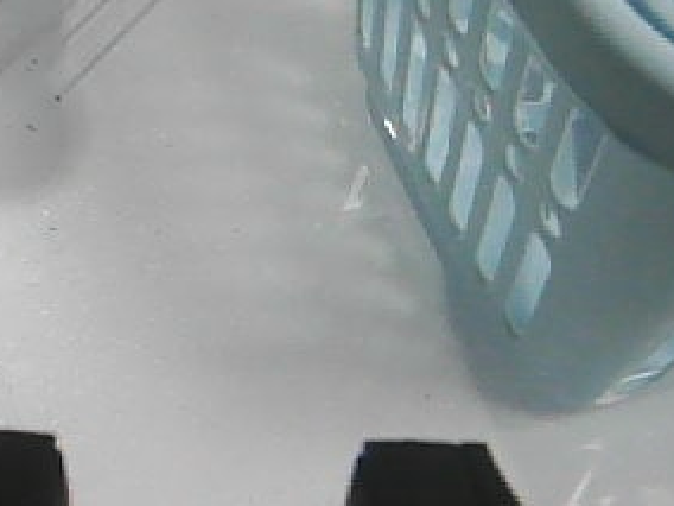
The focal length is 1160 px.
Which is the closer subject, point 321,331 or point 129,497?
point 129,497

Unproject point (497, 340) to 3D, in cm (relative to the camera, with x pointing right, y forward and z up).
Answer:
(5.0, 37.4, -2.8)

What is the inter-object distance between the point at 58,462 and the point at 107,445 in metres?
0.247

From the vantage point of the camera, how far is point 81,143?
0.401m

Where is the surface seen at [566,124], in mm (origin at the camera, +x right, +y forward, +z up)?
(51, 271, 29)

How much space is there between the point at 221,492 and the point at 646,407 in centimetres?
13.5

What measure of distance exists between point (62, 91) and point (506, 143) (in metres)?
0.177

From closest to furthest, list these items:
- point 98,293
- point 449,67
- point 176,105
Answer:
point 449,67 < point 98,293 < point 176,105

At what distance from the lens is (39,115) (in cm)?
40.5

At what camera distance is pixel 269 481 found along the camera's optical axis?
1.142 ft

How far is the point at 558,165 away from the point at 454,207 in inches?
3.12

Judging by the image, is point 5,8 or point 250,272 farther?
point 5,8

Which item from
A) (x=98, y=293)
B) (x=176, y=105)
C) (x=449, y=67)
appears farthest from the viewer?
(x=176, y=105)

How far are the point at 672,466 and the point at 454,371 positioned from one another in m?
0.070

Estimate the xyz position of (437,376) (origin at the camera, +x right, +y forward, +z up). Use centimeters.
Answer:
(3.1, 37.2, -3.9)

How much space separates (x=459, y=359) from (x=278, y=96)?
11.7cm

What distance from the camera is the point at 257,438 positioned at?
354 millimetres

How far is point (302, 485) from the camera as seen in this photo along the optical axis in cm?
34.9

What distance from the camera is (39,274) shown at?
1.225 ft

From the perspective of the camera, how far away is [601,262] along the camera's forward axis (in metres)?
0.288

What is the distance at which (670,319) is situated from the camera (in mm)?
295

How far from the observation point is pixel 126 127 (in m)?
0.407

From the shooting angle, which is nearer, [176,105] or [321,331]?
[321,331]
